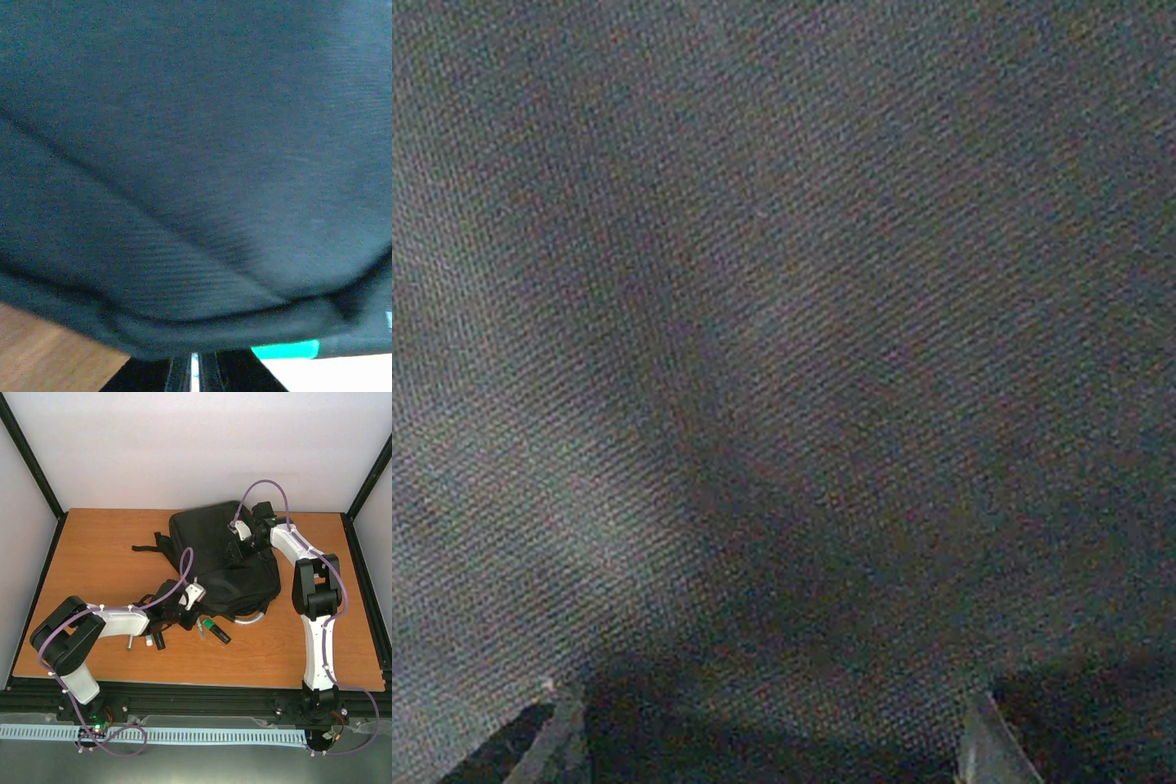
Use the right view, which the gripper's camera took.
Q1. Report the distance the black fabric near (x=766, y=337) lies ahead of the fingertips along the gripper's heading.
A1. about 2.4cm

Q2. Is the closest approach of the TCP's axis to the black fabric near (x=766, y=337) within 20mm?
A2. no

